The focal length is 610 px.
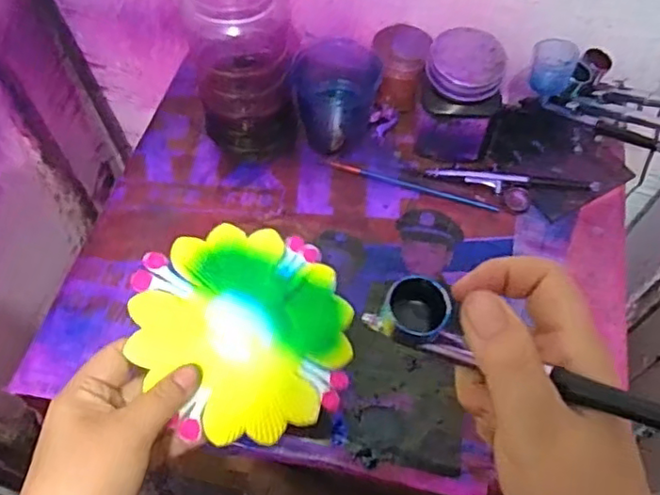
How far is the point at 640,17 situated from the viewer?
0.510 meters

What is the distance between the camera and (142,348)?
351 mm

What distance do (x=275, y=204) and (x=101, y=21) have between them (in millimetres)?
309

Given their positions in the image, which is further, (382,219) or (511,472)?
(382,219)

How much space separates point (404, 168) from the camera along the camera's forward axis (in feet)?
1.825

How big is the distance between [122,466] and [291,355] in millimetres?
113

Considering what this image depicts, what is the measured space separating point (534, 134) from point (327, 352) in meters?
0.323

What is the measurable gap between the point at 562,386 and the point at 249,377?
0.645 feet

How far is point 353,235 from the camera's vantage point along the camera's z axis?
51.9 centimetres

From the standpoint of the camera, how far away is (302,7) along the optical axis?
1.893ft

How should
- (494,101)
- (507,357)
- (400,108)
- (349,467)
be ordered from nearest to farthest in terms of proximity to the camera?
(507,357) → (349,467) → (494,101) → (400,108)

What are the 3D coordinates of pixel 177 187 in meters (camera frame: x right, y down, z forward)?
(-0.135, -0.053, 0.539)

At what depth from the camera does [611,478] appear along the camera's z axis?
207 mm

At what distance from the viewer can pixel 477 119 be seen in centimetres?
50.7

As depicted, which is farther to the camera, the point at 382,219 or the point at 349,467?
the point at 382,219

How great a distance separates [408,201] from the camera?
1.754 feet

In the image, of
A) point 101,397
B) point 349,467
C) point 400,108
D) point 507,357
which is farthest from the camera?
point 400,108

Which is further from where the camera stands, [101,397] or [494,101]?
[494,101]

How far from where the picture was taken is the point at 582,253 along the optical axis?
1.674ft

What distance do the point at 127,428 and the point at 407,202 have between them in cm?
31.2

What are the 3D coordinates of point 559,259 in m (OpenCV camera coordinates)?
(0.191, 0.010, 0.505)

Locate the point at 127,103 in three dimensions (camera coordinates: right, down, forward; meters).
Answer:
(-0.256, -0.182, 0.772)

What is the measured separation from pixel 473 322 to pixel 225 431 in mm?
188
